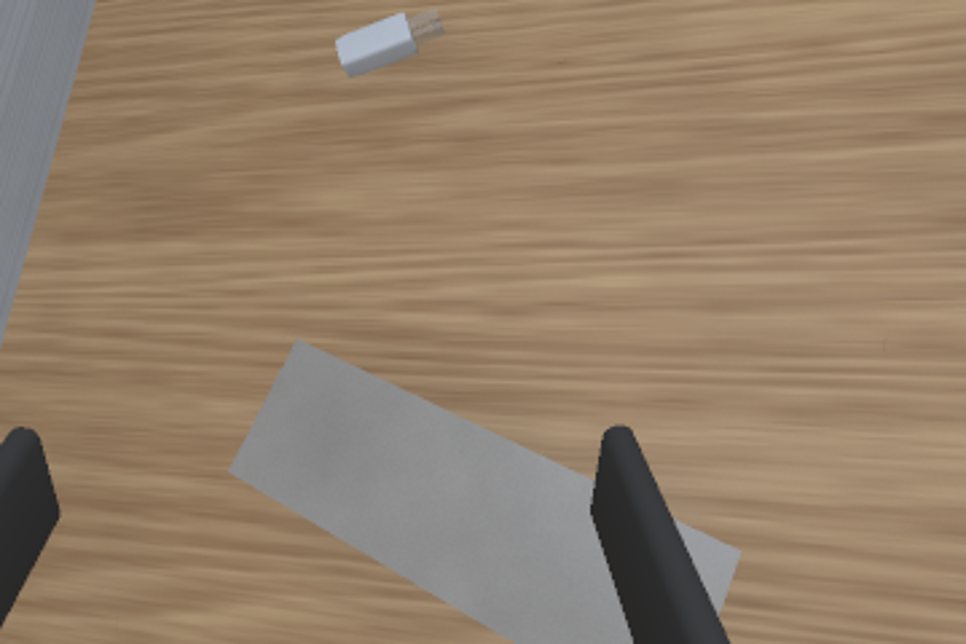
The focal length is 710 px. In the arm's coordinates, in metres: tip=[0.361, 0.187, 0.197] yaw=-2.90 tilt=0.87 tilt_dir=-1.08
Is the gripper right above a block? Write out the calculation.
Block: at (457, 516)
Spot straight below the gripper: (459, 497)
Offset right in the picture: about 0.000 m
Offset up in the picture: about -0.005 m
Picture right, in the arm's axes = (cos(yaw), sin(yaw)) = (cos(-2.90), sin(-2.90)) = (-0.971, -0.239)
Picture up, in the arm's axes = (-sin(yaw), cos(yaw)) = (0.239, -0.971)
Move = offset right * picture right + offset up * picture up = 0.000 * (-0.971, -0.239) + (-0.005) * (0.239, -0.971) = (-0.001, 0.005) m
Goal = tip + move = (0.361, 0.187) + (-0.001, 0.005) = (0.360, 0.192) m
Length of the move = sqrt((-0.001)^2 + 0.005^2) = 0.005 m
Lined up (within 0.02 m)? 0.005 < 0.02, so yes
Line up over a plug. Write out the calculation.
Plug: at (387, 41)
Spot straight below the gripper: (459, 497)
Offset right in the picture: about -0.033 m
Offset up in the picture: about 0.203 m
Picture right, in the arm's axes = (cos(yaw), sin(yaw)) = (cos(-2.90), sin(-2.90)) = (-0.971, -0.239)
Picture up, in the arm's axes = (-sin(yaw), cos(yaw)) = (0.239, -0.971)
Move = offset right * picture right + offset up * picture up = -0.033 * (-0.971, -0.239) + 0.203 * (0.239, -0.971) = (0.081, -0.189) m
Goal = tip + move = (0.361, 0.187) + (0.081, -0.189) = (0.442, -0.002) m
Length of the move = sqrt(0.081^2 + (-0.189)^2) = 0.206 m
Lined up to begin with (within 0.02 m)? 0.206 >= 0.02, so no
